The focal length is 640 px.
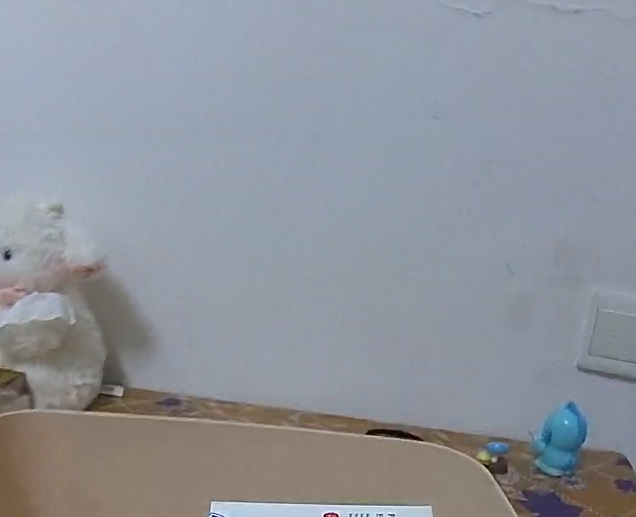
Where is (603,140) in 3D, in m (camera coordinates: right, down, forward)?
(0.277, -0.128, 0.585)

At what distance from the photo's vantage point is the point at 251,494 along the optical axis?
34.9 centimetres

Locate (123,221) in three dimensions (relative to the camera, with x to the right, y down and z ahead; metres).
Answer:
(-0.207, -0.045, 0.669)

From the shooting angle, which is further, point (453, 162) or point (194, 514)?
point (453, 162)

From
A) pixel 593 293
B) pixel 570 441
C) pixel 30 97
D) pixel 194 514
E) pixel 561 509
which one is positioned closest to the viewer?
pixel 194 514

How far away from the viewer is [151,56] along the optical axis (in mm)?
636

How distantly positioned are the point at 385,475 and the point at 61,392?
1.235ft

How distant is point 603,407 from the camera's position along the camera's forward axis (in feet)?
2.044

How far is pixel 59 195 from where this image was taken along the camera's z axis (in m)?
0.674

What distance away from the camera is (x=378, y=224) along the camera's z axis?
631 millimetres

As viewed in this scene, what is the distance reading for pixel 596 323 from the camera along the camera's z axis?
0.610m

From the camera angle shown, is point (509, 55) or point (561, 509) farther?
point (509, 55)

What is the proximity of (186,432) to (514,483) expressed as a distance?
12.98 inches

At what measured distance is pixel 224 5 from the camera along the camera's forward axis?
61.8 cm

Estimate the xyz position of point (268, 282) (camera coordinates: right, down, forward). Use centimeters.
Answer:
(-5.0, 2.4, 65.6)

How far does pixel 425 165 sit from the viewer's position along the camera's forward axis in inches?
24.24

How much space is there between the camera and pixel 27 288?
581mm

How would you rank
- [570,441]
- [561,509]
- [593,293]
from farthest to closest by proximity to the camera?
[593,293], [570,441], [561,509]

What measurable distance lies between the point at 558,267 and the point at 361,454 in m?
0.357

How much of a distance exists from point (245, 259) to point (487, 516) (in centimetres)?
41.3

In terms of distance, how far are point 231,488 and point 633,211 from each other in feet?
1.560

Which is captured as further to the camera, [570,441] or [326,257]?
[326,257]

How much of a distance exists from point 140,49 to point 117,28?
1.54 inches
